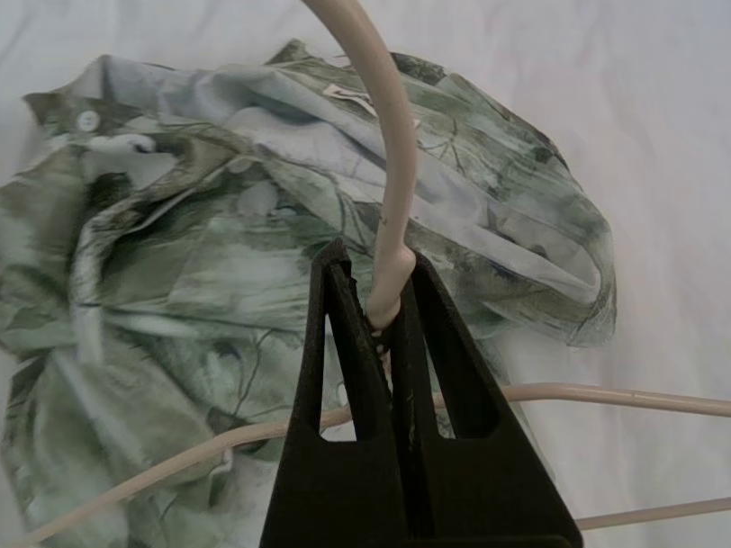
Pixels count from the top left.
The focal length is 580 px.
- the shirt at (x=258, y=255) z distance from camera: 295 millimetres.
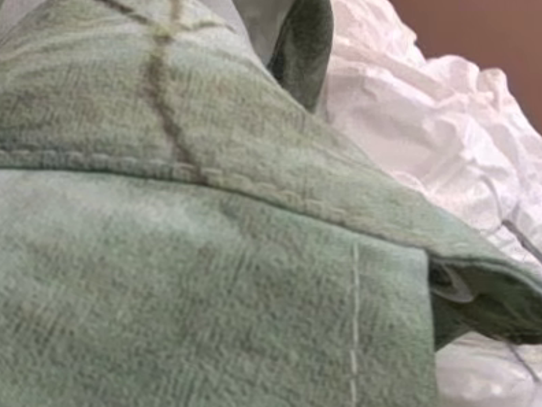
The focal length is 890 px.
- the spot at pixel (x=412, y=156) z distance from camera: 1125 millimetres.
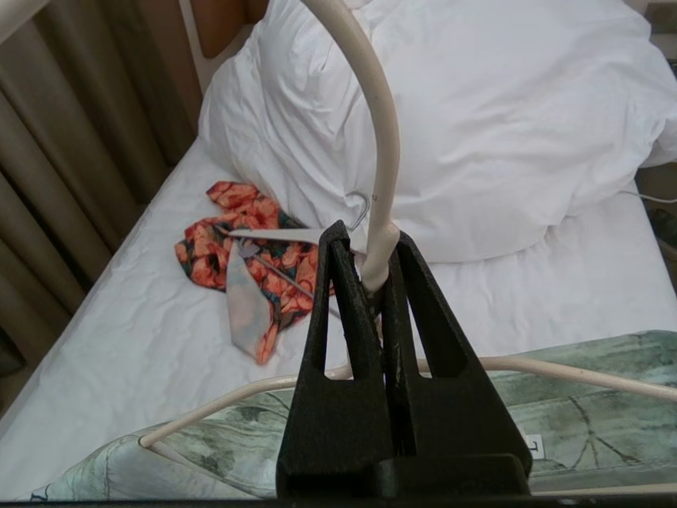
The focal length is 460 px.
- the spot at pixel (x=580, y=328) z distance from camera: 811 millimetres.
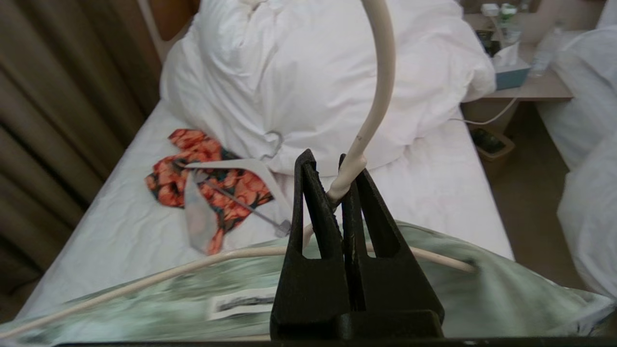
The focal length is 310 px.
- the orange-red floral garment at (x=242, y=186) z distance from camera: 907 millimetres.
